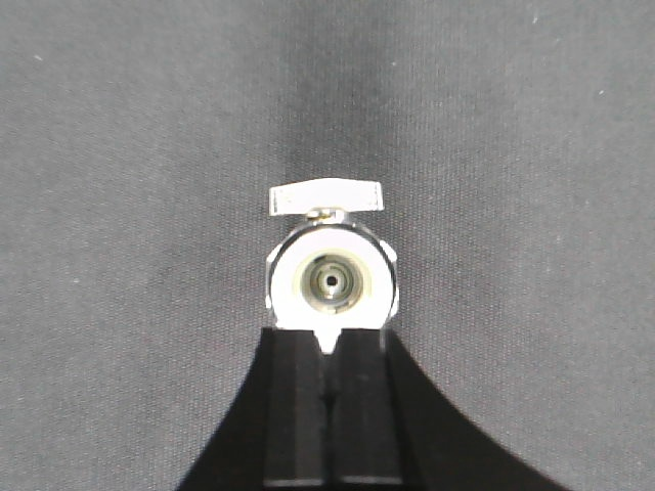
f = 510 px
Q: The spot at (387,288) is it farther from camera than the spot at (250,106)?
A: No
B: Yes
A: A
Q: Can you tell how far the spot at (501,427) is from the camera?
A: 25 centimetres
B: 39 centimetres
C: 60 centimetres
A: A
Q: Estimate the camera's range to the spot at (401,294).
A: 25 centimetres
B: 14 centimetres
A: A
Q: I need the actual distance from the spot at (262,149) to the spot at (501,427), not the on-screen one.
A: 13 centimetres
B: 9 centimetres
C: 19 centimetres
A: C
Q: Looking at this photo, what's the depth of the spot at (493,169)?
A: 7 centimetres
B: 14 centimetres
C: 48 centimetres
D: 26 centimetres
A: D
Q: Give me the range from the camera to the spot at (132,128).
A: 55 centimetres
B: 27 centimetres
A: B
